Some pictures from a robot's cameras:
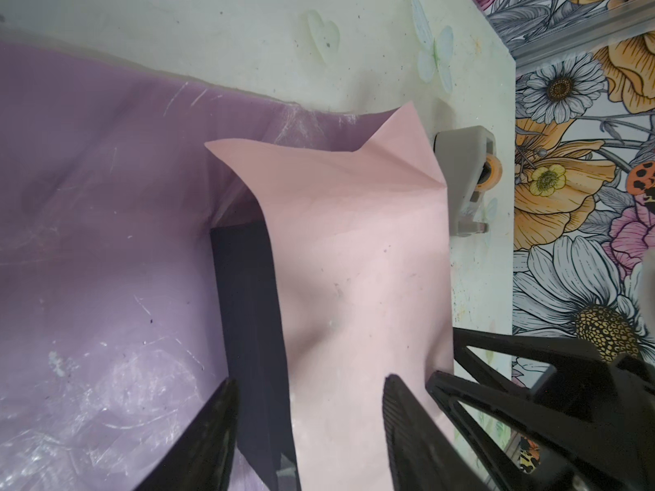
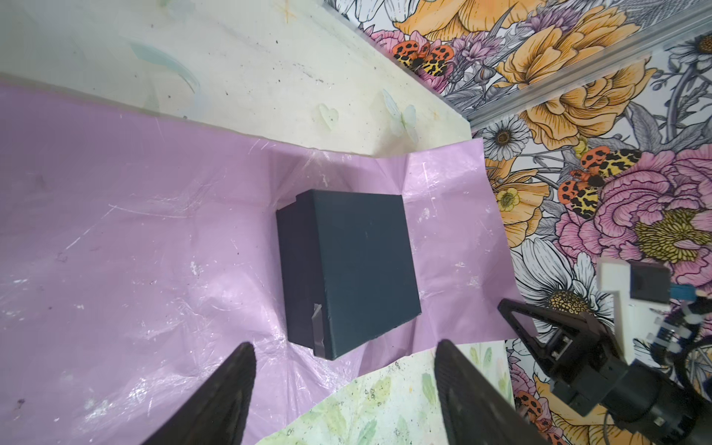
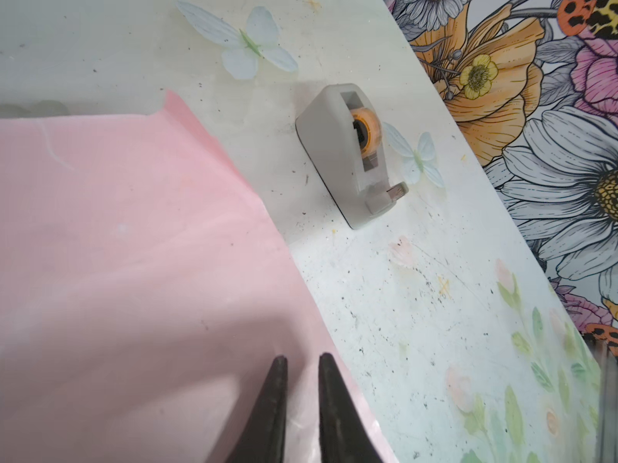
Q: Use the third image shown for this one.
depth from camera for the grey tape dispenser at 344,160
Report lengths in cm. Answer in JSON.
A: {"answer_cm": 22.5}
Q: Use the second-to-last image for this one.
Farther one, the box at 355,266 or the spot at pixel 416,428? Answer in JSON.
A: {"answer": "spot at pixel 416,428"}
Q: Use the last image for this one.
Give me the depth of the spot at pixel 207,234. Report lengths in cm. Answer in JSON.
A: {"answer_cm": 10.1}
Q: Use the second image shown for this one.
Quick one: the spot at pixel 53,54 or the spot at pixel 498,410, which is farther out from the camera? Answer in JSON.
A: {"answer": "spot at pixel 53,54"}
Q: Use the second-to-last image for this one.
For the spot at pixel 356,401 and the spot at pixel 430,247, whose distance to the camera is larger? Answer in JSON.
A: {"answer": "spot at pixel 430,247"}
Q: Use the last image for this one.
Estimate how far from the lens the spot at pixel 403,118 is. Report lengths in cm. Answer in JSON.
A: {"answer_cm": 36.5}
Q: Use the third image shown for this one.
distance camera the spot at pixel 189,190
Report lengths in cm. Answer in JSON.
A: {"answer_cm": 10.4}
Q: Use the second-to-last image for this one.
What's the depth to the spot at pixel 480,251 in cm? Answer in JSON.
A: {"answer_cm": 35.3}
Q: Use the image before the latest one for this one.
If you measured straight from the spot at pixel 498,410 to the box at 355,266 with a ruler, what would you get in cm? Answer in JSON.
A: {"answer_cm": 16.6}
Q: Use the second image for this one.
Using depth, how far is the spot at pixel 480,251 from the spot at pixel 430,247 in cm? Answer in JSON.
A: {"answer_cm": 6.8}
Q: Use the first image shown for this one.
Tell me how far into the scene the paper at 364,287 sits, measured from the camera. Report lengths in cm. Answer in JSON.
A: {"answer_cm": 12.3}
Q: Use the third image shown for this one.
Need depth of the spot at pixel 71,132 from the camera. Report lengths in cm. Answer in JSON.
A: {"answer_cm": 9.0}
